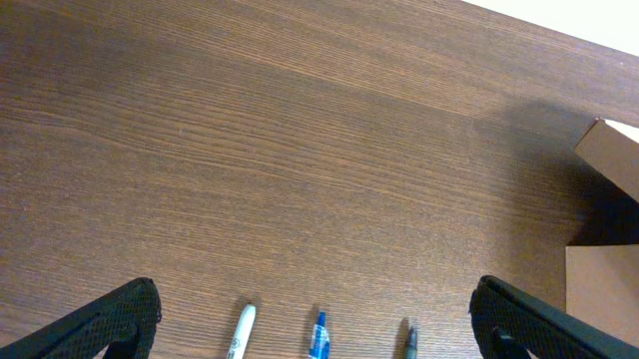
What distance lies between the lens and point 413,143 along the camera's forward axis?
32.3cm

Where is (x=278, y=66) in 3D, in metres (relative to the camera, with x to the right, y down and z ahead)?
(-0.041, -0.109, 0.310)

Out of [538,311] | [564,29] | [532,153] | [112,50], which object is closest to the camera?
[538,311]

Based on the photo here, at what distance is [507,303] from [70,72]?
34.0cm

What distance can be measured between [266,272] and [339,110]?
16.4 cm

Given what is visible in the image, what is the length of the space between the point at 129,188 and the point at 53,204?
0.053 metres

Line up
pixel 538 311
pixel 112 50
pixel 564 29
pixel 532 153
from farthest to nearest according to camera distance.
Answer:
1. pixel 564 29
2. pixel 532 153
3. pixel 112 50
4. pixel 538 311

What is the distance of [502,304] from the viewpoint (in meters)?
0.080

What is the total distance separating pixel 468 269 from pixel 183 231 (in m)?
0.258

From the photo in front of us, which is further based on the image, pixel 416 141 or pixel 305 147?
pixel 416 141

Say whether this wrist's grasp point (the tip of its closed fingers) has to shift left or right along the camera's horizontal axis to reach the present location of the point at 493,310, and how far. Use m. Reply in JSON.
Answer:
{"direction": "right", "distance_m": 0.046}

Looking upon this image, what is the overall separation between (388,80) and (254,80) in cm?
13.6

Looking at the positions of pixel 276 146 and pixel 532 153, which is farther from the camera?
pixel 532 153

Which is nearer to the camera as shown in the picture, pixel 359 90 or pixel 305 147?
pixel 305 147

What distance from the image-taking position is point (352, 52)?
33.2cm

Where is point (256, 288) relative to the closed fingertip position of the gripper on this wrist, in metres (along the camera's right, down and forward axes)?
(-0.051, 0.054, 0.166)

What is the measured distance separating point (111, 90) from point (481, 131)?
1.171 ft

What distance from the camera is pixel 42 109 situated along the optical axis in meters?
0.257

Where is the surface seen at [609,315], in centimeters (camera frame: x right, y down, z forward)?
(24.9, 11.7, 27.7)

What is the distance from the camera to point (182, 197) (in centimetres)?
26.5

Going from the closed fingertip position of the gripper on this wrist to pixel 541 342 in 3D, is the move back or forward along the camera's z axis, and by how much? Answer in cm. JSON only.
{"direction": "back", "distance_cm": 2.8}

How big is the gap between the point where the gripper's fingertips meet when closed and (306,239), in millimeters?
184

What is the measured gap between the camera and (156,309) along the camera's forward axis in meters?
0.095

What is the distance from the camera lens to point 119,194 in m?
0.255

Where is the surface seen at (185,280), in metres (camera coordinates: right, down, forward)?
(-0.105, 0.078, 0.251)

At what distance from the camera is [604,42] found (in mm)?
418

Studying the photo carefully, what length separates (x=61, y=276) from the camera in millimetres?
234
